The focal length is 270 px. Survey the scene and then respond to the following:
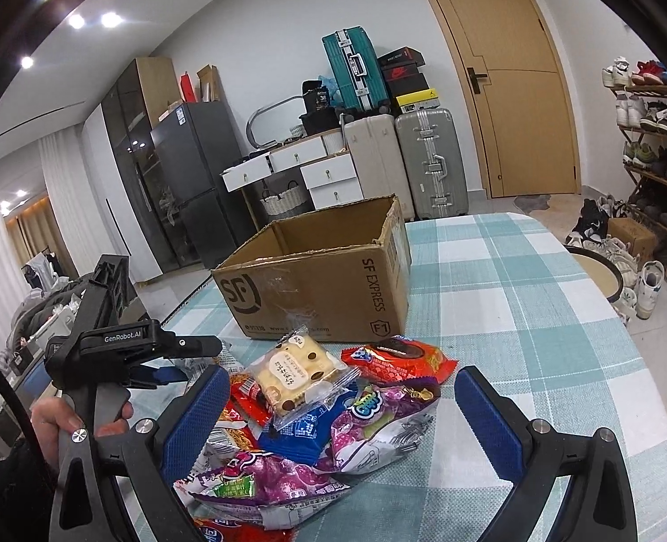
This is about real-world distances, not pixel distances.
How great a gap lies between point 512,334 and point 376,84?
170.3cm

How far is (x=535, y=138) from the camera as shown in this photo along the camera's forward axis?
153.8 cm

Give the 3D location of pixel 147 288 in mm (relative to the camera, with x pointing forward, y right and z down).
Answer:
(2818, -2316, 166)

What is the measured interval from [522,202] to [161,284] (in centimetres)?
365.8

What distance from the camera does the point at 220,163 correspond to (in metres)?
2.036

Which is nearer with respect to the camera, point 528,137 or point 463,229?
point 463,229

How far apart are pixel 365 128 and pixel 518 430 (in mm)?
1713

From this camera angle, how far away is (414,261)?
385 mm

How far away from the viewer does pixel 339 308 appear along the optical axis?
247mm

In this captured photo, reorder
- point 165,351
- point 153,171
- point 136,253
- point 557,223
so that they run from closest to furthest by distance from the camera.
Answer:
point 165,351 < point 557,223 < point 153,171 < point 136,253

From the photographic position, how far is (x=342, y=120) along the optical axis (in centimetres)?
156.2

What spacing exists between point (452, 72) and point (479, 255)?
6.644 ft

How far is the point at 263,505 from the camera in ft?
0.322

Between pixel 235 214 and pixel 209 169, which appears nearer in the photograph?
pixel 209 169

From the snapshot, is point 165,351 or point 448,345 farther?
point 448,345

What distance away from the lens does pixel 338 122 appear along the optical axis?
1611 mm

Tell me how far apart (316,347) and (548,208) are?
2.023 meters

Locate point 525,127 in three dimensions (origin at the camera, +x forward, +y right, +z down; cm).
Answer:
(152.5, 148.6, -117.6)

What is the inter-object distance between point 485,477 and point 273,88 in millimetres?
2563

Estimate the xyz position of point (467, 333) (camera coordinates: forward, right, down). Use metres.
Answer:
(0.230, 0.126, 0.057)

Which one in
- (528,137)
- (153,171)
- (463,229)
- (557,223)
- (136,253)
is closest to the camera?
(463,229)

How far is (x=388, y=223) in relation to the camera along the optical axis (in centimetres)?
24.4

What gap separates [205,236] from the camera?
2249mm
